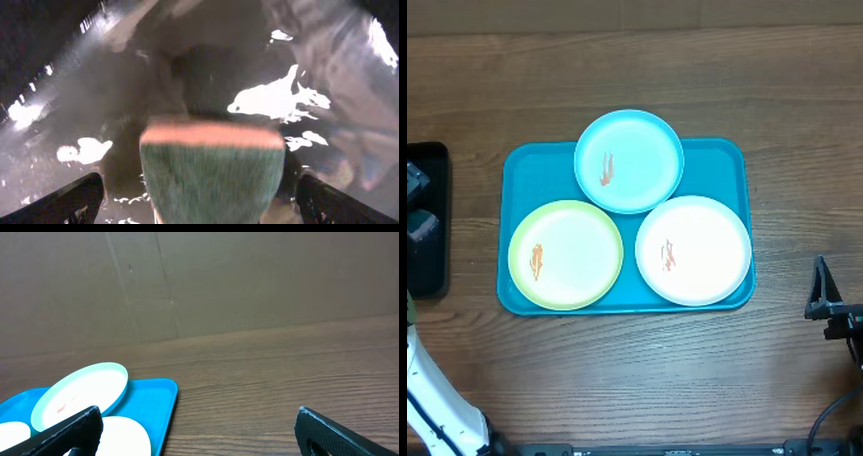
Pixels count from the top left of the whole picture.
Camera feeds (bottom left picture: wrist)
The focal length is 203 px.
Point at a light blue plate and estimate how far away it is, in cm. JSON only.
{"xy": [82, 390], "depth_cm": 45.2}
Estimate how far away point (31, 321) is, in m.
0.701
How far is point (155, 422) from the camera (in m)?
0.341
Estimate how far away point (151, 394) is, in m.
0.415
